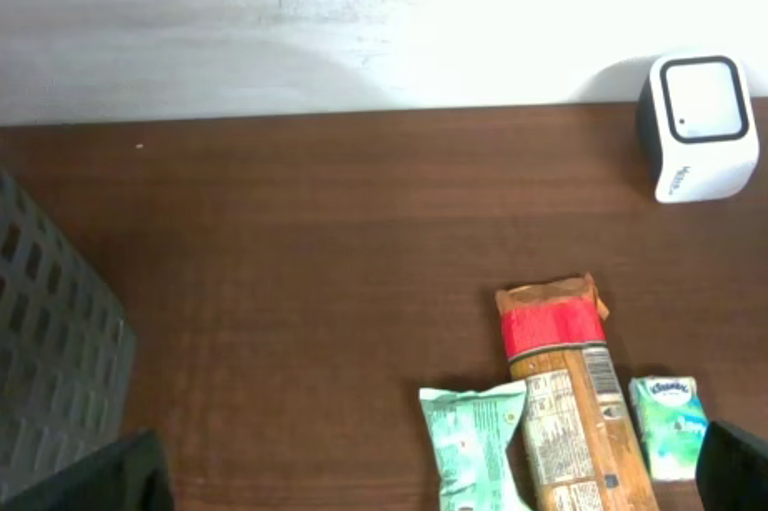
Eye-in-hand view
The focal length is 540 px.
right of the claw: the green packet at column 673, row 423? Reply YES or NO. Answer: YES.
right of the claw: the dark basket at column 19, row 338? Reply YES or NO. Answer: NO.
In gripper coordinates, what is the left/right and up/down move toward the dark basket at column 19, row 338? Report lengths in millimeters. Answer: 256 millimeters left, 113 millimeters down.
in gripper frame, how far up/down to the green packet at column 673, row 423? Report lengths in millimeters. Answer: 217 millimeters down.
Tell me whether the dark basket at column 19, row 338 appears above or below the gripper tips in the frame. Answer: Above.
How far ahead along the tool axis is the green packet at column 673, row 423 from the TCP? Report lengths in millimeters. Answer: 245 millimeters.
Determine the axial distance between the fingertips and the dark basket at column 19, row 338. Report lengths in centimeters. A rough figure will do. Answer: 20 centimeters.
